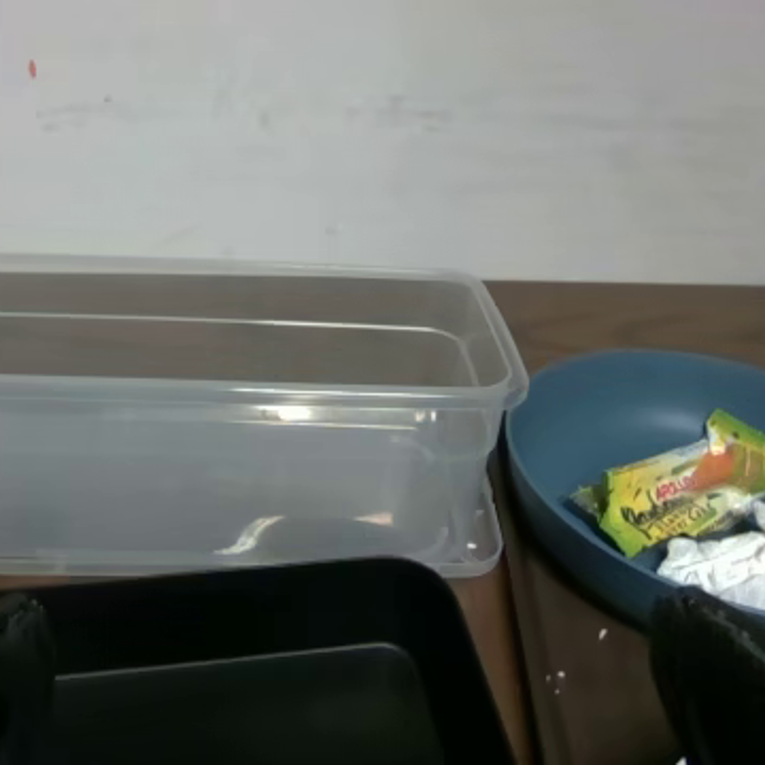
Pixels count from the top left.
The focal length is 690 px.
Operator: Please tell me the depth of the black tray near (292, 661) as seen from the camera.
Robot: 27.7 cm
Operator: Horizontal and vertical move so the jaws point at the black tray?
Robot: 2.2 cm left / 15.0 cm down
